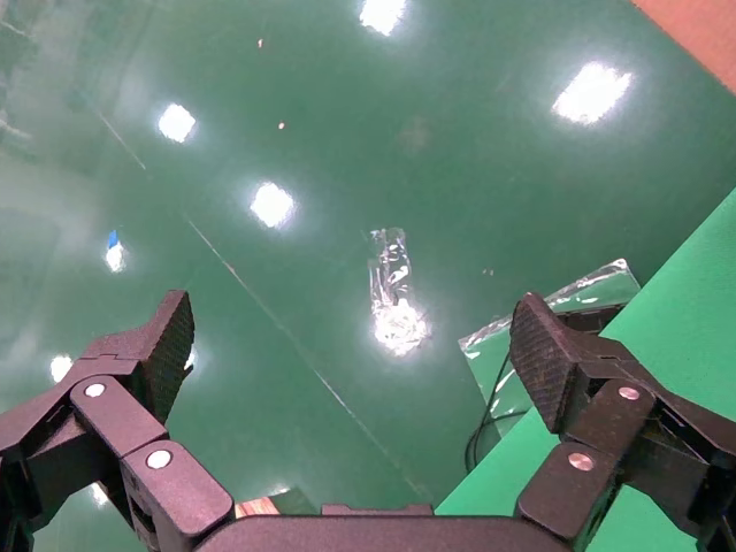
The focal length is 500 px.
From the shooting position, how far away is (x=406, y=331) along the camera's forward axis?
395 mm

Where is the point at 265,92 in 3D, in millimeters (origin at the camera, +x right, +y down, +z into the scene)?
(-116, -205, 552)

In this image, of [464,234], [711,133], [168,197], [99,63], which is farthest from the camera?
[99,63]

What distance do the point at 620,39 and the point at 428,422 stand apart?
289 millimetres

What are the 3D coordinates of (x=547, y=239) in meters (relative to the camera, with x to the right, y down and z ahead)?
(0.119, -0.024, 0.347)

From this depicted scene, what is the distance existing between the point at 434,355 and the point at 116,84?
0.713 m

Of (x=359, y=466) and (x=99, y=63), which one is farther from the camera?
(x=99, y=63)

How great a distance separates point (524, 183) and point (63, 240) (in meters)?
0.757

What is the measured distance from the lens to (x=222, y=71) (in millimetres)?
606

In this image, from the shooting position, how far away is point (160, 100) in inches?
26.91

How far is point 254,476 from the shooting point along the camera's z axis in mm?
459

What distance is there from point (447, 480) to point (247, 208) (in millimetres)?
336

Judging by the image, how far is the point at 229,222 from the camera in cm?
54.6

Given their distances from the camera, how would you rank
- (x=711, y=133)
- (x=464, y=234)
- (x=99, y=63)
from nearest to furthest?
(x=711, y=133), (x=464, y=234), (x=99, y=63)

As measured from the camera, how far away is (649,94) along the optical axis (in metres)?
0.325

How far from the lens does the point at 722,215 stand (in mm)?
289

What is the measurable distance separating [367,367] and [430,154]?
7.09 inches

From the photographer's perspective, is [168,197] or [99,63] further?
[99,63]

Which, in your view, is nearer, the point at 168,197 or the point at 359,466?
the point at 359,466

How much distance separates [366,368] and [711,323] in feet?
0.752

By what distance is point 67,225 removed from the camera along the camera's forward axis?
79.8 cm

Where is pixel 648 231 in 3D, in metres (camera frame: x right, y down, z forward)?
(0.166, -0.026, 0.313)

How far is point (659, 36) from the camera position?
0.328 metres
